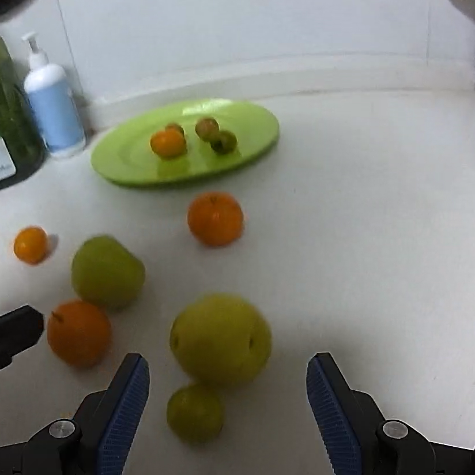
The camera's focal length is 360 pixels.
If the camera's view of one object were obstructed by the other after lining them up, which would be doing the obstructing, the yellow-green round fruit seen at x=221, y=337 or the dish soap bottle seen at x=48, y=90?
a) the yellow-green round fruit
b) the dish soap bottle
a
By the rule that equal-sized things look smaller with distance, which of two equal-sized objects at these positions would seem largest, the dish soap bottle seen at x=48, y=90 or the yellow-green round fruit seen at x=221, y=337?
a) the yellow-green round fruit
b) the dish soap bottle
a
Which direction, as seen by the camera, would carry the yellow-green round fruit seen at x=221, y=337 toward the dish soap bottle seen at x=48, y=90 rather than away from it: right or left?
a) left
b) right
a
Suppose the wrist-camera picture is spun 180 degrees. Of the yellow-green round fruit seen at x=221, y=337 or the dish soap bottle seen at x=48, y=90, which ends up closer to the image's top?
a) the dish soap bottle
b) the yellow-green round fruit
b
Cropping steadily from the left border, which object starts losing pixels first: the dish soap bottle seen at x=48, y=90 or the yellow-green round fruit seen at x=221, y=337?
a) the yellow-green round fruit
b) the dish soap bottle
b
